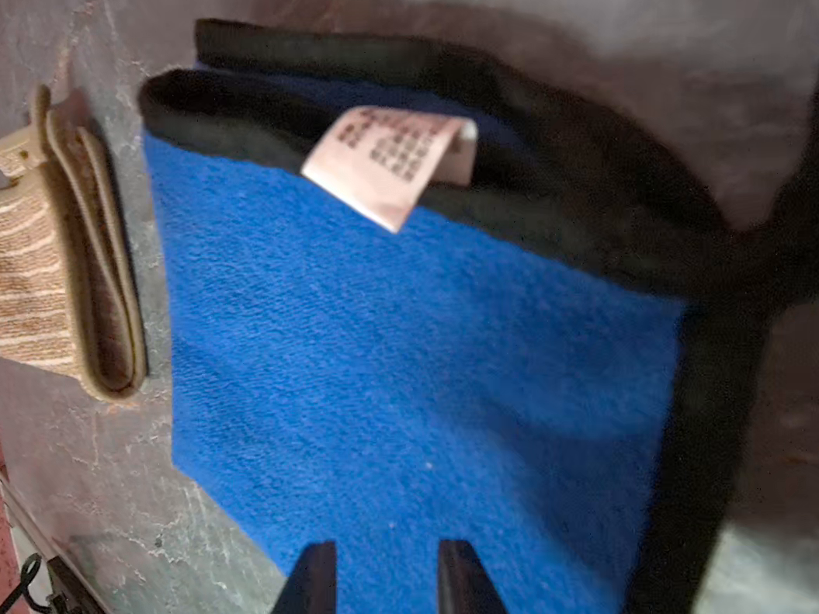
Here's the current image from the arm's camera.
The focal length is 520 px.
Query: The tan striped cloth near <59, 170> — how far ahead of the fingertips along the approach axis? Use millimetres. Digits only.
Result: 185
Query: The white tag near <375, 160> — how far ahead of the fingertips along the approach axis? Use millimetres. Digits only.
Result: 35
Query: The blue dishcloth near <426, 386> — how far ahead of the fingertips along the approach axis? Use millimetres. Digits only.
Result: 37
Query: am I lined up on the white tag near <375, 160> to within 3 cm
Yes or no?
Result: No.
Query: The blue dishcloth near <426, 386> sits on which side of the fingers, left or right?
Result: right
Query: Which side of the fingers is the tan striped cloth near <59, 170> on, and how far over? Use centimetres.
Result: 15.7 left
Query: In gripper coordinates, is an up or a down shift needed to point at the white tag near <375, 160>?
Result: up
